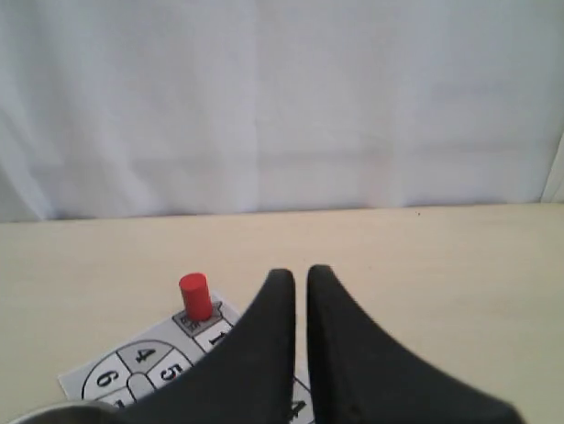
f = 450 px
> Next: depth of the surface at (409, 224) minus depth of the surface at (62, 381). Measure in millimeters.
By about 211 mm.
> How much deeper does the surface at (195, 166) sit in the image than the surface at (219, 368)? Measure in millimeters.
About 712 mm.
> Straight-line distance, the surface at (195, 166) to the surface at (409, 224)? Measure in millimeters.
I get 373 mm.
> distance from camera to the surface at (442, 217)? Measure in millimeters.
Close to 746 mm.
